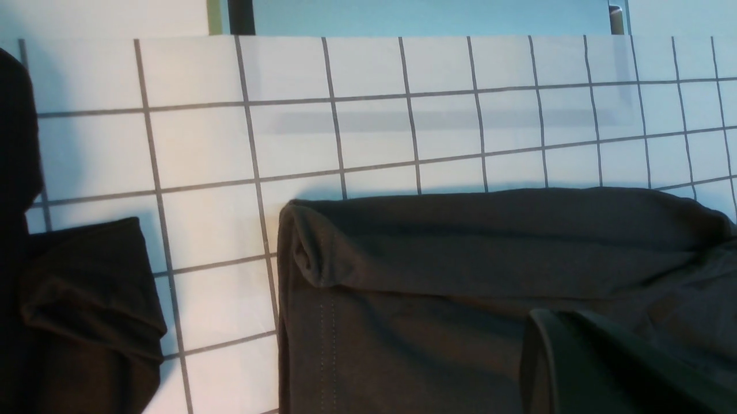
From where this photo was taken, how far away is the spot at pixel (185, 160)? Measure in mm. 253 millimeters
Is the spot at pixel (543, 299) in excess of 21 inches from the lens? no
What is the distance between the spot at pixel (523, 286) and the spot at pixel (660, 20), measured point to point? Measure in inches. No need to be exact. 9 inches
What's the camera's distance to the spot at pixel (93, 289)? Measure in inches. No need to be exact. 8 inches
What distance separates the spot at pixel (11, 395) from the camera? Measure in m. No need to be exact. 0.20 meters
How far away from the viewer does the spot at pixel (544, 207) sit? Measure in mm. 333 millimeters
